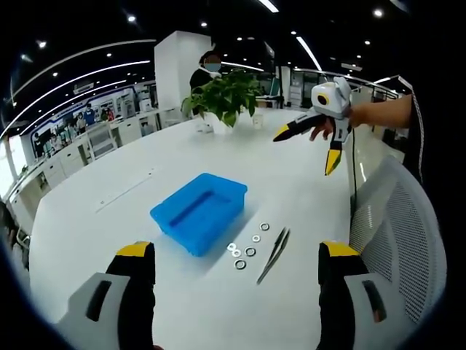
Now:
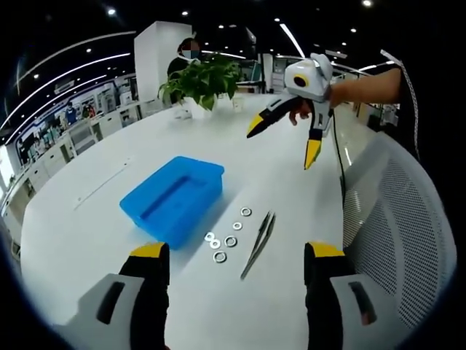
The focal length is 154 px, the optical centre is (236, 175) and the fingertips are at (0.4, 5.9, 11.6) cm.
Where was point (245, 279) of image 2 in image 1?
[260, 284]
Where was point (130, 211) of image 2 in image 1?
[160, 219]
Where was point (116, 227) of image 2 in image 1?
[141, 233]
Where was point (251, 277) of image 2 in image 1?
[266, 283]
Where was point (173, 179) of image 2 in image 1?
[199, 193]
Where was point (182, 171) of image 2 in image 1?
[207, 187]
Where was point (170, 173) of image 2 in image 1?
[196, 188]
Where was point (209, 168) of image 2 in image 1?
[233, 186]
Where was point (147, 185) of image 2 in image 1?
[176, 198]
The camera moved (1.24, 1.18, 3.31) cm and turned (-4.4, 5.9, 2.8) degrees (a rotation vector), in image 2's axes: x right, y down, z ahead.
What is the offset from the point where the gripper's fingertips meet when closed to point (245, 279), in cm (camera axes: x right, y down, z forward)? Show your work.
Same point in image 1: (260, 284)
Lens distortion: too large to triangulate
Depth by eye: about 16.2 cm
Right of the camera: about 1.1 cm
Down from the camera: about 13.1 cm
Offset = (right, down, depth) - fingertips = (1.1, 13.1, 16.2) - (0.4, 5.9, 11.6) = (0.7, 7.2, 4.6) cm
Between the fingers? no
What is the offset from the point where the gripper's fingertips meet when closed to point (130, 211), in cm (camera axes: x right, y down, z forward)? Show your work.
Same point in image 1: (160, 219)
Lens distortion: too large to triangulate
Depth by eye: about 21.8 cm
Right of the camera: about -18.5 cm
Down from the camera: about 6.2 cm
Offset = (right, down, depth) - fingertips = (-18.5, 6.2, 21.8) - (0.4, 5.9, 11.6) = (-18.9, 0.3, 10.2) cm
Between the fingers? no
